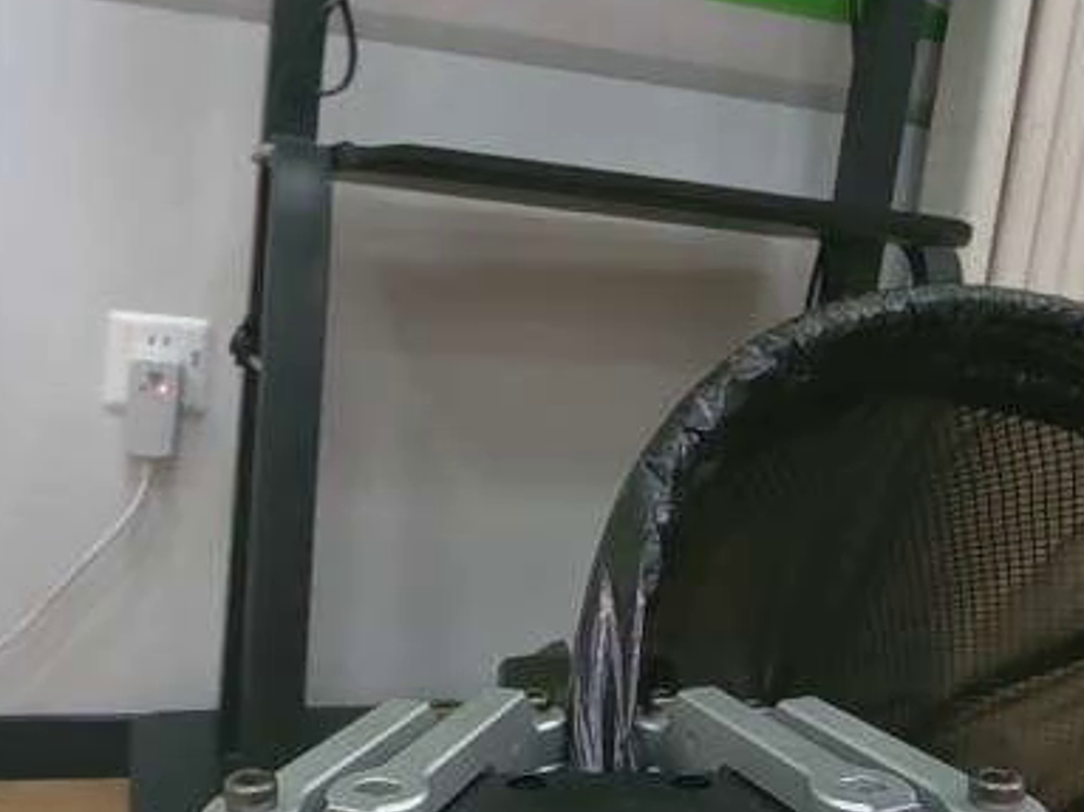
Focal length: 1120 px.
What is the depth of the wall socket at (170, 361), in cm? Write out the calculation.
Actual span ≈ 8.8 cm
Edges: (106, 359), (211, 363)
Span in pixels = sqrt((211 - 106)^2 + (363 - 359)^2) = 105 px
Depth = focal length * actual span / span in pixels = 1120 * 8.8 / 105 = 93.9 cm
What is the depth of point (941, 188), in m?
1.065
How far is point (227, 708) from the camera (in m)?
0.919
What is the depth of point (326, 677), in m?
1.082
